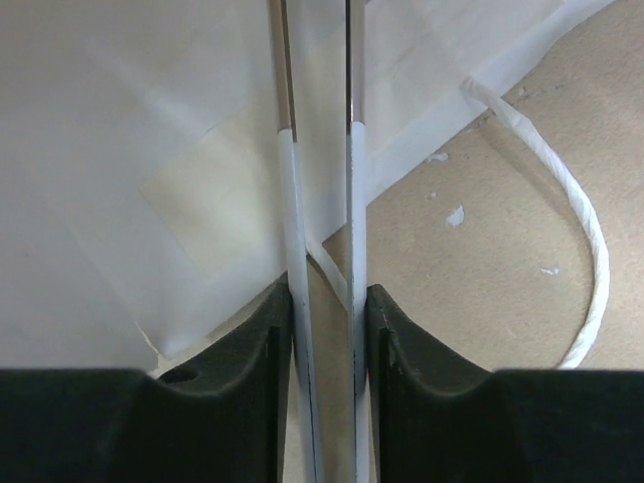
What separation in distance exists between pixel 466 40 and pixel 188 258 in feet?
0.41

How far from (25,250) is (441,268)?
0.15m

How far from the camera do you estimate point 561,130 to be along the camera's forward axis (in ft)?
0.48

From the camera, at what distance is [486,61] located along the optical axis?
0.484 feet

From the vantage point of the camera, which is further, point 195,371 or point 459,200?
point 459,200

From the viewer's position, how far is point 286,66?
0.15 meters

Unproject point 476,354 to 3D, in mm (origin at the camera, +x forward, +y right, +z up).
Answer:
(149, 54, -39)

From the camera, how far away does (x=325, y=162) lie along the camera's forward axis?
15.3 centimetres

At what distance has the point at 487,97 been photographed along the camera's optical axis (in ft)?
0.48

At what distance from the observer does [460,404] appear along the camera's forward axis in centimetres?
4.3

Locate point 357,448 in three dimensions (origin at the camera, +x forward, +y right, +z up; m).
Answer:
(0.153, 0.013, -0.074)

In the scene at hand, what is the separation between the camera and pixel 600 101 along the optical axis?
5.68 inches

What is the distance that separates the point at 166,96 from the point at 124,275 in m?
0.07

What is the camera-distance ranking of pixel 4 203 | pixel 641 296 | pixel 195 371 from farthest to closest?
pixel 4 203 → pixel 641 296 → pixel 195 371

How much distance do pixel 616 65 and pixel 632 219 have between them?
5.3 cm

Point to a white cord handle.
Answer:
(596, 253)

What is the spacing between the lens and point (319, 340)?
15.4 cm

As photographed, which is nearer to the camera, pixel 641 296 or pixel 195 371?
pixel 195 371
